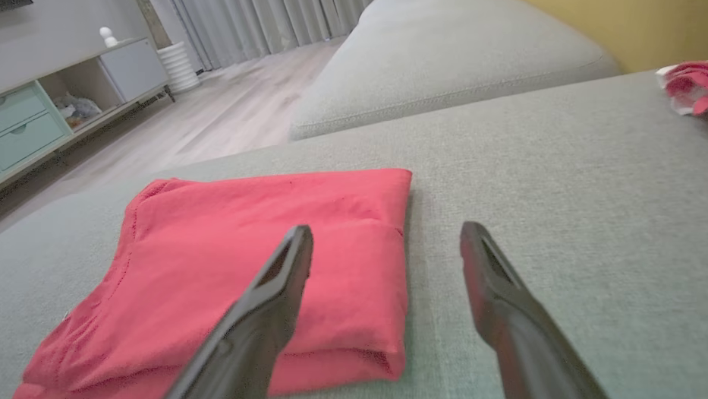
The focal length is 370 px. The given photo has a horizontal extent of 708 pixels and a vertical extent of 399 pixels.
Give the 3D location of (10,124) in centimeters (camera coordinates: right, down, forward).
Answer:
(-166.5, -36.4, 187.6)

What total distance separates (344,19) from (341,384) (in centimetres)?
371.8

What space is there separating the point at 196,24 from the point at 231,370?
4259mm

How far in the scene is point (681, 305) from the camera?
145 millimetres

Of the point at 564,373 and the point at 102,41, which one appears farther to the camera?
the point at 102,41

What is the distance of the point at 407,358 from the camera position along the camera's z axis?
6.54 inches

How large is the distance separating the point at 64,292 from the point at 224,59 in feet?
12.93

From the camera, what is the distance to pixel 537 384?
62 millimetres

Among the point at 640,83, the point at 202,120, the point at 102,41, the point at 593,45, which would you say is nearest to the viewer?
the point at 640,83

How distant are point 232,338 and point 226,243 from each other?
0.493 ft

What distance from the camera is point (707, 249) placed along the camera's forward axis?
160 millimetres

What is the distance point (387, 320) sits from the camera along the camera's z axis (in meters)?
0.15

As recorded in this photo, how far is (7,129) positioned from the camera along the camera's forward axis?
1.86m

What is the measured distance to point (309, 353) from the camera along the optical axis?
17.2 centimetres

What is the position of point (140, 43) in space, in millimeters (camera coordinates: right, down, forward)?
(-1490, -1087, 2703)

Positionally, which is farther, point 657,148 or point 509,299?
point 657,148

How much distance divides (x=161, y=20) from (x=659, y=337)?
401.8 centimetres

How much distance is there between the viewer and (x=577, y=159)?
24.3 cm

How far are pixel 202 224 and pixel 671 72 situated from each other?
0.36 m

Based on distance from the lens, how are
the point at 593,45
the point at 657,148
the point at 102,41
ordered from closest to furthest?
the point at 657,148
the point at 593,45
the point at 102,41

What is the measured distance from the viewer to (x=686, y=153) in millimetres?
218

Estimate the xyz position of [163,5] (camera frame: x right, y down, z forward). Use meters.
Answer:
(-1.714, -1.747, 3.480)

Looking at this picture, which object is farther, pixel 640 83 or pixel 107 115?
pixel 107 115
